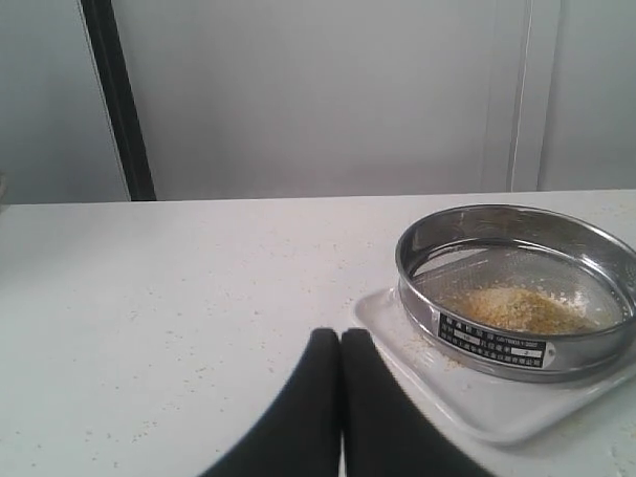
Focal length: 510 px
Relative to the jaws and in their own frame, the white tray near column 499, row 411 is 113 mm to the right, 170 mm down and 188 mm forward.
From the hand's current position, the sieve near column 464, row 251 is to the right.
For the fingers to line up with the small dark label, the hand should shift 116 mm to the right.
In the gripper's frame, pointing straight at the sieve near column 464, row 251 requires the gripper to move down.
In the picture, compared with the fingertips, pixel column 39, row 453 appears lower.
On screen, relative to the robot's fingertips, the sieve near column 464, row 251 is higher.
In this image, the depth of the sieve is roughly 518 mm.
